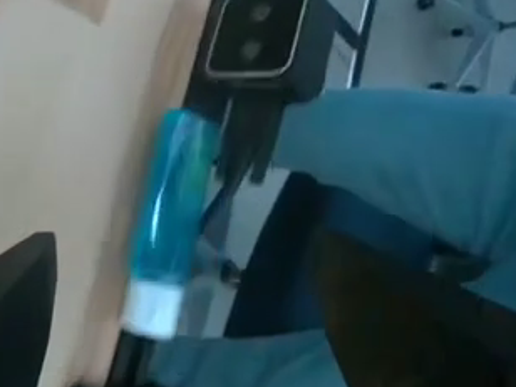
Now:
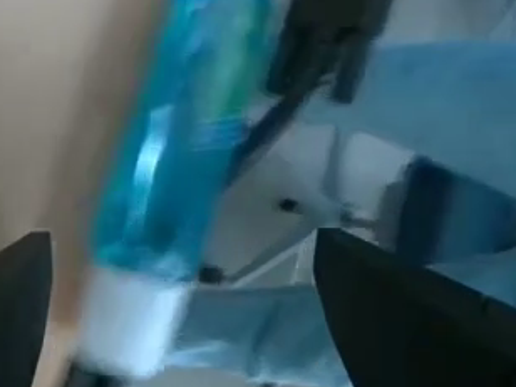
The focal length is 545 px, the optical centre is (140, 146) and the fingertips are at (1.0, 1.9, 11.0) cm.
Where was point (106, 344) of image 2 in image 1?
[140, 319]
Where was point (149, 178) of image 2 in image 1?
[154, 231]
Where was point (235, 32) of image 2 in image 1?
[195, 150]
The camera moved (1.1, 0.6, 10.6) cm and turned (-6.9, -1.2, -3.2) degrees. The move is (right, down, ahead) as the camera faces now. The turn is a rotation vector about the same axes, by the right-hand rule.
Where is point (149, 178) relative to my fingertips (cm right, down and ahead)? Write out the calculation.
Match in image 1: (154, 231)
Lens distortion: too large to triangulate
Depth ≈ 11.4 cm
Right of the camera = (x − centre x) × depth ÷ focal length = (149 − 140) × 11.4 ÷ 545 = 0.2 cm
Down from the camera = (y − centre y) × depth ÷ focal length = (178 − 146) × 11.4 ÷ 545 = 0.7 cm
From the fingertips = (right, down, depth) − fingertips = (0.2, 0.7, 11.4) − (1.0, 1.9, 11.0) = (-0.8, -1.2, 0.4) cm
Would closing now pinch that exact spot? maybe
